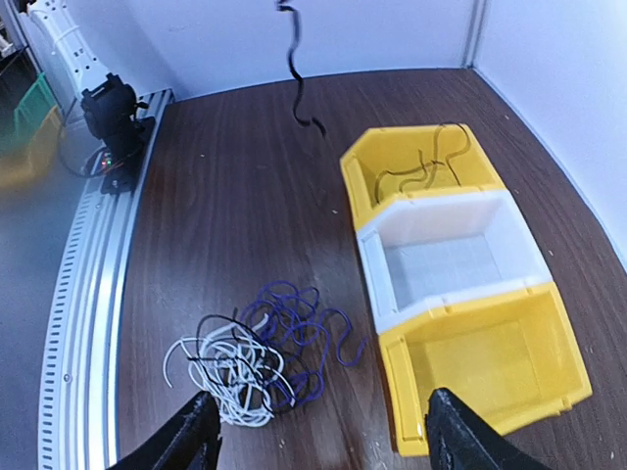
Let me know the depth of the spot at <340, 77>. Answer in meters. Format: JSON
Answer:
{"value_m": 0.635}
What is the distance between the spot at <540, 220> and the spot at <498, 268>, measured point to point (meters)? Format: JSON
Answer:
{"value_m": 0.127}
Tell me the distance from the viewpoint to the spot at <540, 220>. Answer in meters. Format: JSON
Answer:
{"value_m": 0.409}
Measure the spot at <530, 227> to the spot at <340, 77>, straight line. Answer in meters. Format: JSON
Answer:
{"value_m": 0.464}
